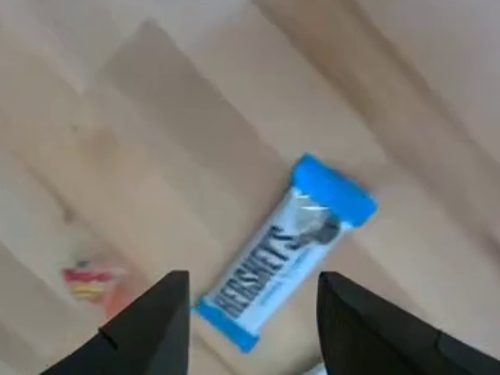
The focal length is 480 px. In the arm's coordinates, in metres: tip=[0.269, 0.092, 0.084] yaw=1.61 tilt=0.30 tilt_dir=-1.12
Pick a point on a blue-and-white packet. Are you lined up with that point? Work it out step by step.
Blue-and-white packet: pixel (328, 206)
Where the gripper would land: (308, 167)
Gap right in the image ≈ 0.009 m
Gap up in the image ≈ -0.013 m
Image right, in the arm's axes = (cos(yaw), sin(yaw)) = (cos(1.61), sin(1.61)) = (-0.039, 0.999)
Image up, in the arm's axes = (-sin(yaw), cos(yaw)) = (-0.999, -0.039)
Move = gap right × image right + gap up × image up = 0.009 × (-0.039, 0.999) + (-0.013) × (-0.999, -0.039) = (0.013, 0.009) m
Goal = tip + move = (0.269, 0.092) + (0.013, 0.009) = (0.282, 0.101) m
Distance to move = √(0.013² + 0.009²) = 0.016 m
Lined up (within 0.02 m)? 0.016 < 0.02, so yes
